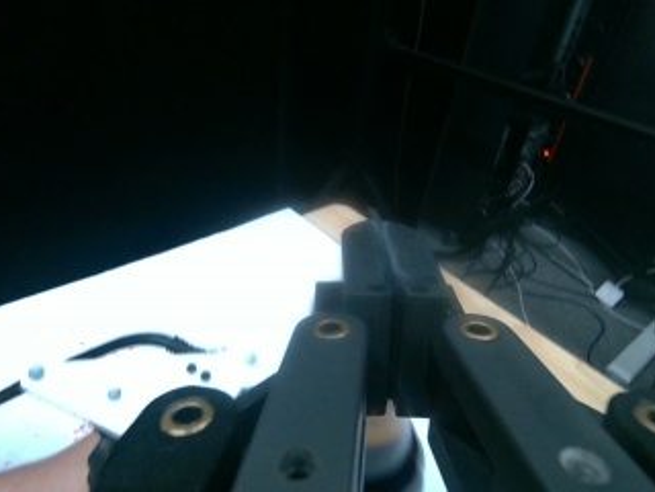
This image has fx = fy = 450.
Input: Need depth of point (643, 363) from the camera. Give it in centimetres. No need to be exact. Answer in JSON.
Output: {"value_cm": 131}
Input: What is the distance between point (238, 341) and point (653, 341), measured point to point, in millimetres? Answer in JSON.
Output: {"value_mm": 1495}
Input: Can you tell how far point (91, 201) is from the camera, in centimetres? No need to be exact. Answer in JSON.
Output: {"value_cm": 76}
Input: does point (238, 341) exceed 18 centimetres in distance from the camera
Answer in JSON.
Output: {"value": true}
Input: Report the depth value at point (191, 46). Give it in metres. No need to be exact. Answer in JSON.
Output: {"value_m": 0.74}
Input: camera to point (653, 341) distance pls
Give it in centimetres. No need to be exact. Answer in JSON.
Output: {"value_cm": 139}
